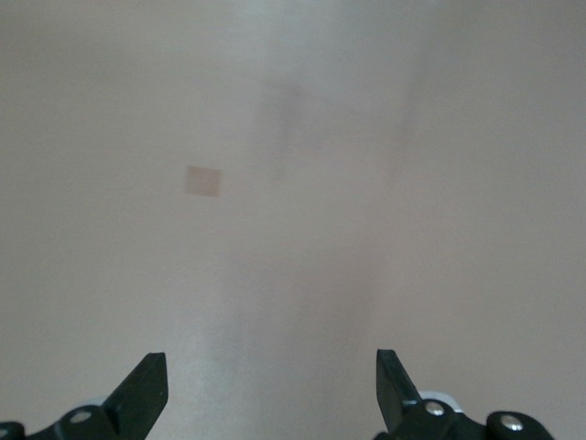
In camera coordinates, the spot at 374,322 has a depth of 32 centimetres.
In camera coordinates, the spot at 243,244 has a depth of 31 centimetres.
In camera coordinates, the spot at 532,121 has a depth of 31 centimetres.
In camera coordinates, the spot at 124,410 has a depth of 12 centimetres.
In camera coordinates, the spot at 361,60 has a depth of 30 centimetres.
